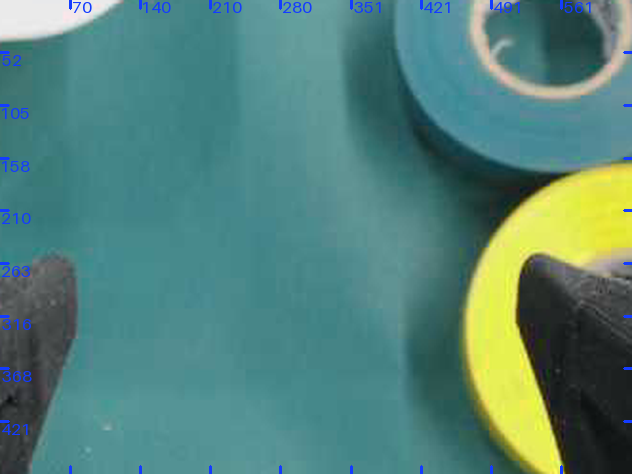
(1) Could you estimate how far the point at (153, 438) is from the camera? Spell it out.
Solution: twenty-eight centimetres
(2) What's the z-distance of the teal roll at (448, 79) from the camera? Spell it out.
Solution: twenty-eight centimetres
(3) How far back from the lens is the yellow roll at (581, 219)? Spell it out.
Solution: twenty-seven centimetres
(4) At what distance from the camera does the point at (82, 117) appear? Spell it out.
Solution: twenty-nine centimetres
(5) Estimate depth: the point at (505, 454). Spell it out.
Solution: twenty-seven centimetres
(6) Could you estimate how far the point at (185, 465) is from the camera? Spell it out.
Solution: twenty-seven centimetres
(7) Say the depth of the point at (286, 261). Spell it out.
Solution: twenty-eight centimetres
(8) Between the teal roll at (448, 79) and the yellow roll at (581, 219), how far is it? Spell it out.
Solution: four centimetres
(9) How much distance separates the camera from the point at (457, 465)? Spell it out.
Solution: twenty-seven centimetres
